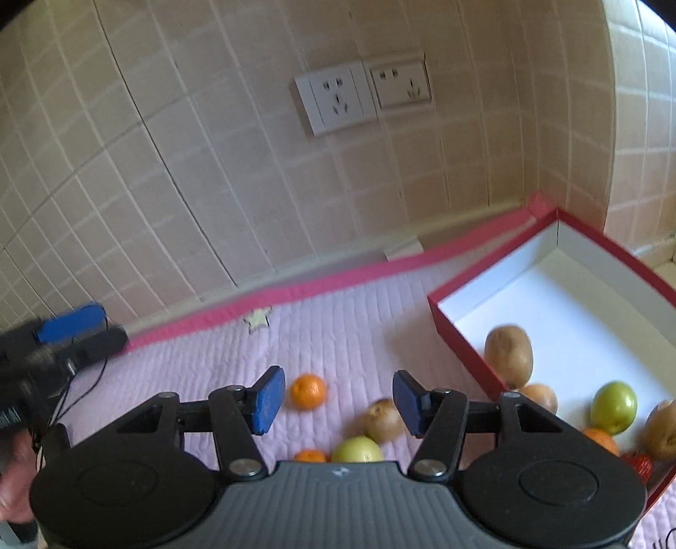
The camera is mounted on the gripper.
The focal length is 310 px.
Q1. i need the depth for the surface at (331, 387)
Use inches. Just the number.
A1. 13.8

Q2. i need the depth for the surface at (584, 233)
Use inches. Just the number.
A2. 11.6

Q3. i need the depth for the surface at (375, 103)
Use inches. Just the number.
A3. 14.0

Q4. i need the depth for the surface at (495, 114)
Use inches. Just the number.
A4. 14.7

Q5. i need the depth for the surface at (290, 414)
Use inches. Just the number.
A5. 13.3

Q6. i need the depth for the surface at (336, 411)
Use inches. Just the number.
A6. 12.8

